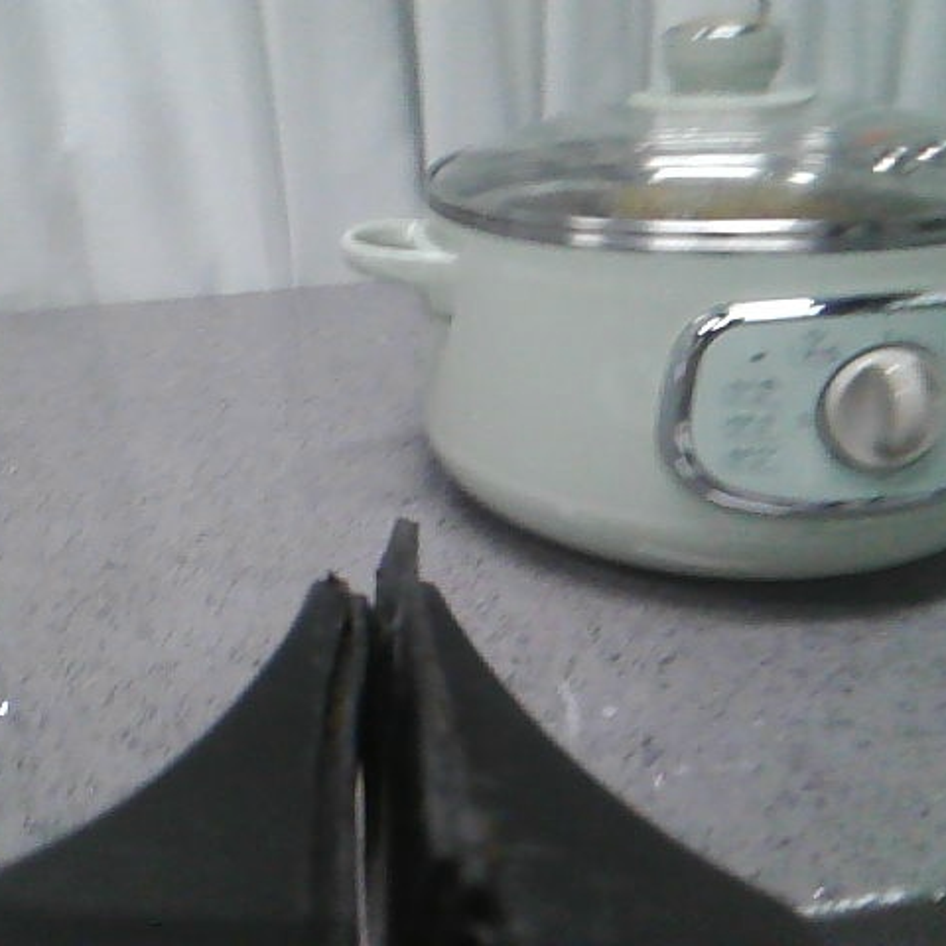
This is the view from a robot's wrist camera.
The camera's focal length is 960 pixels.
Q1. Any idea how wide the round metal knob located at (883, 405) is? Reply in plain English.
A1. 3.8 cm wide.

